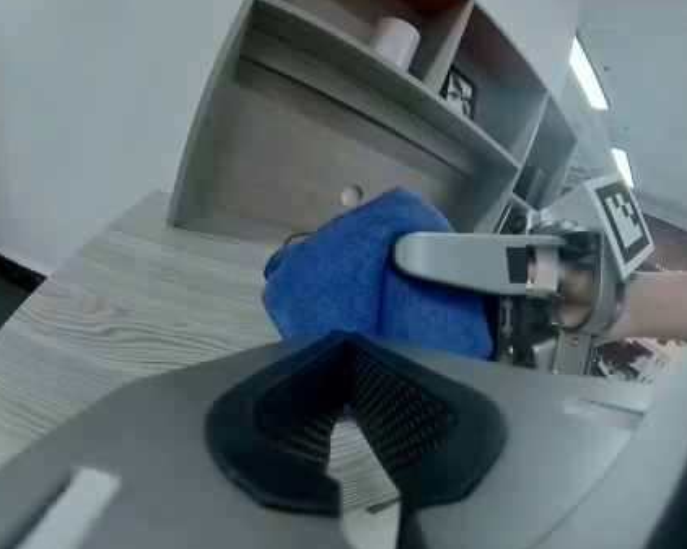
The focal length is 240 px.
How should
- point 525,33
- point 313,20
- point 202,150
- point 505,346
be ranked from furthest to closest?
point 525,33 > point 202,150 > point 313,20 > point 505,346

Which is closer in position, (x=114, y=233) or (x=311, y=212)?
(x=114, y=233)

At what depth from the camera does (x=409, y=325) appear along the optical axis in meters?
0.138

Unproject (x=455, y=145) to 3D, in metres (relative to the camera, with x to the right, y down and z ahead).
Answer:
(0.274, -0.299, 0.502)

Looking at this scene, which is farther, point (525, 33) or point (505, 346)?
point (525, 33)

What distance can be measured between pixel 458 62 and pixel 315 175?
44.1 centimetres

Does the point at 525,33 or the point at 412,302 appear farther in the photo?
the point at 525,33

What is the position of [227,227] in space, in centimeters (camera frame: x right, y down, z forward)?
(-19.6, -7.3, 38.3)

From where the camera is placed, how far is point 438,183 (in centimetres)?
56.9

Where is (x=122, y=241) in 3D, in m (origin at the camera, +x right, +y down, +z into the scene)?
(-0.257, -0.024, 0.229)

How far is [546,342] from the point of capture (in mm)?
140

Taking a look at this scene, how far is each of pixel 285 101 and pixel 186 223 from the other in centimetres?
27.5

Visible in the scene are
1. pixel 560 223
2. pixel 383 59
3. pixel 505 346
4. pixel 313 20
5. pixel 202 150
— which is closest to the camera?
pixel 560 223

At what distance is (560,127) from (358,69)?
0.643 m

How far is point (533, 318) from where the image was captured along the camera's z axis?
0.152 m

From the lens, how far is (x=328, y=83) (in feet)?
1.158

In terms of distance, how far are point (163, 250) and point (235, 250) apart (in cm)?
10.0

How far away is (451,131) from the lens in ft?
1.425

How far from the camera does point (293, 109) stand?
375 millimetres

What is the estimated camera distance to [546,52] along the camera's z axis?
1.484 ft

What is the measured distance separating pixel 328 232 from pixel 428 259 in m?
0.064

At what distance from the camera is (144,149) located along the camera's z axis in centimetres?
33.1

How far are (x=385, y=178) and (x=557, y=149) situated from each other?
60.4cm
